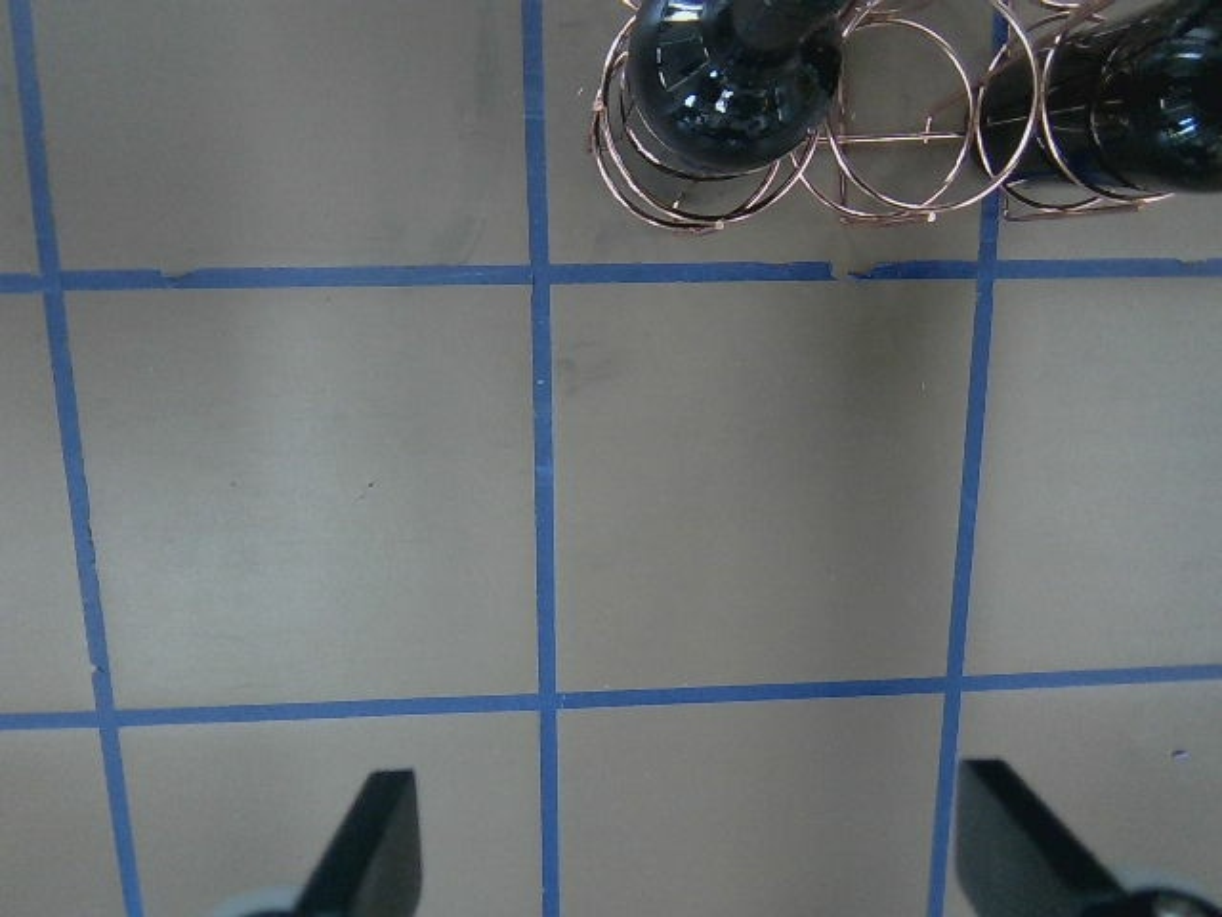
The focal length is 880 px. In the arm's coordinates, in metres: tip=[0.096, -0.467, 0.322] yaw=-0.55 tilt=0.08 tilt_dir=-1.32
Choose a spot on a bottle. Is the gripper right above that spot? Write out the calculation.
Bottle: pixel (732, 77)
Going straight down, the gripper lands at: (603, 477)
Gap right in the image ≈ 0.032 m
Gap up in the image ≈ 0.156 m
Image right, in the arm's axes = (cos(yaw), sin(yaw)) = (cos(-0.55), sin(-0.55)) = (0.853, -0.523)
Image up, in the arm's axes = (-sin(yaw), cos(yaw)) = (0.523, 0.853)
Move = gap right * image right + gap up * image up = 0.032 * (0.853, -0.523) + 0.156 * (0.523, 0.853) = (0.109, 0.116) m
New position = tip + move = (0.096, -0.467) + (0.109, 0.116) = (0.205, -0.351) m
Distance to move = sqrt(0.109^2 + 0.116^2) = 0.159 m
Lined up (within 0.02 m)? 0.159 >= 0.02, so no
